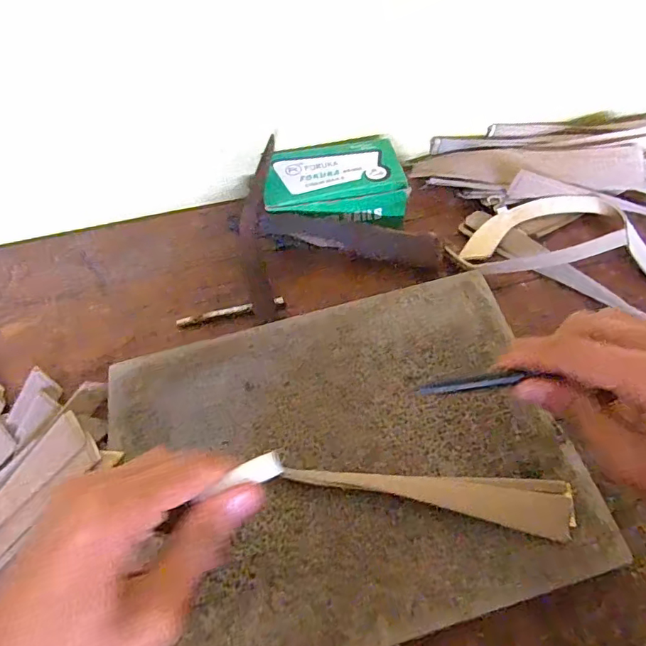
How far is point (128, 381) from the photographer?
0.361m

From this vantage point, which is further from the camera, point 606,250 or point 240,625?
point 606,250

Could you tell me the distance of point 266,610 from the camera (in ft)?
0.941

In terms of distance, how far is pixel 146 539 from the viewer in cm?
20.0

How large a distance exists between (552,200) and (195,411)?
34.5cm

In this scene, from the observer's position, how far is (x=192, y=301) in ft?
1.352

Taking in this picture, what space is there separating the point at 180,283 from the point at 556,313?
0.315 m

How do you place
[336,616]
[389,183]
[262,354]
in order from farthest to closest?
[389,183] > [262,354] > [336,616]

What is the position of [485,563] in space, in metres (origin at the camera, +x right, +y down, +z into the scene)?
(0.095, 0.139, 0.291)

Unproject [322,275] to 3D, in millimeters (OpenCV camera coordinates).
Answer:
(0, -40, 408)

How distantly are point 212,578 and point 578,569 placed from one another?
0.695ft

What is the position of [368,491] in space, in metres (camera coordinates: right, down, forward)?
(0.029, 0.104, 0.313)

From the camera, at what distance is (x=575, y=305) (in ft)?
1.297

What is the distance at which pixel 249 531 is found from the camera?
30.7cm

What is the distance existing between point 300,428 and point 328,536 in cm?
6.9

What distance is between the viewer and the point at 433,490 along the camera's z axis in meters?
0.308

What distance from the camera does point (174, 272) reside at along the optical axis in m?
0.430

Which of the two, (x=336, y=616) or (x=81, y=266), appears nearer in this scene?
(x=336, y=616)

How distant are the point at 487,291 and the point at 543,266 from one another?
0.200 feet

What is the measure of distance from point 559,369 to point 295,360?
0.637 ft

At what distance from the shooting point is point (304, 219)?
40.1cm

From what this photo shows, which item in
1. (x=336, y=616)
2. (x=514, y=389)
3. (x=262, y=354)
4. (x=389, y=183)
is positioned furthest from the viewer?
(x=389, y=183)

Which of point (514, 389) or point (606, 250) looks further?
point (606, 250)
